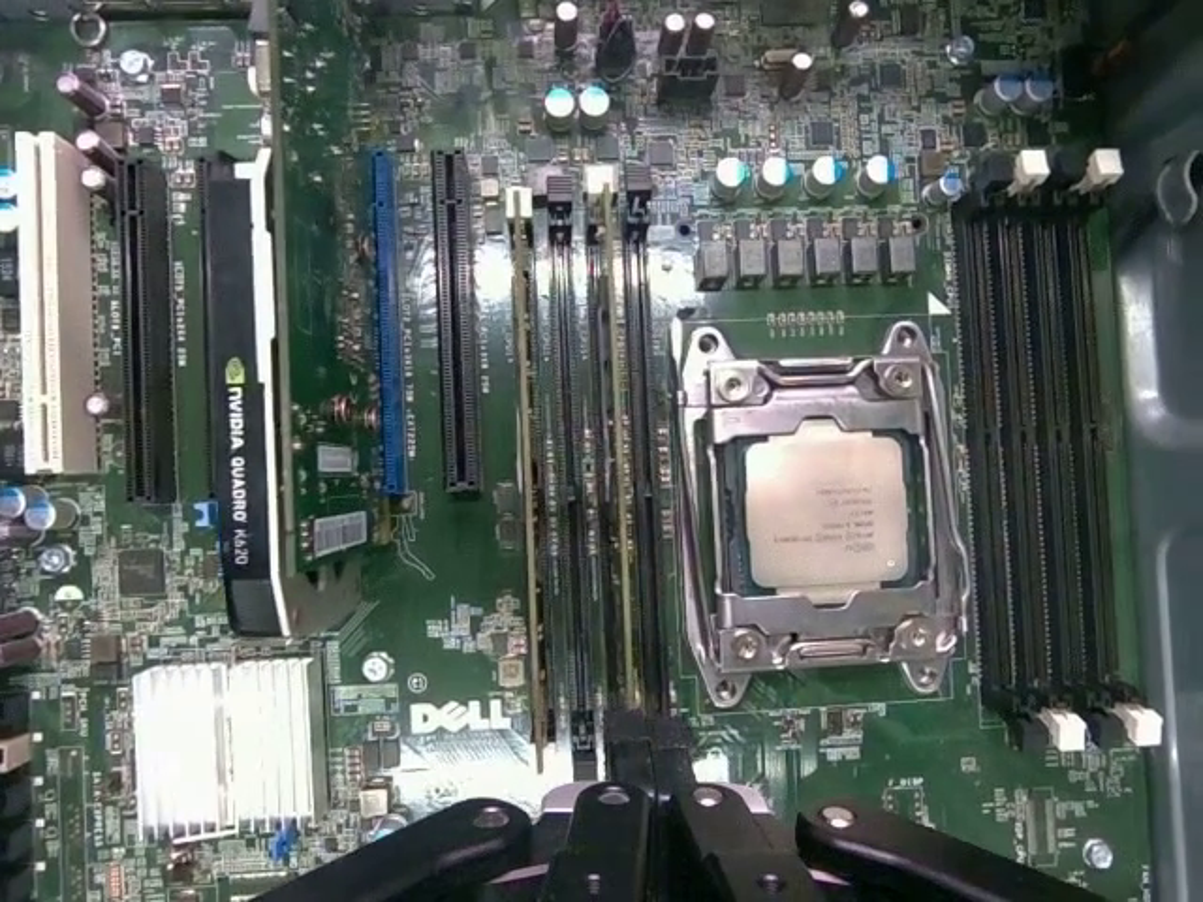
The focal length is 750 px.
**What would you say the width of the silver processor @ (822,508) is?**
roughly 4.4 centimeters

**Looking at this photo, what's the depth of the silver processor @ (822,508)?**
roughly 19.8 centimeters

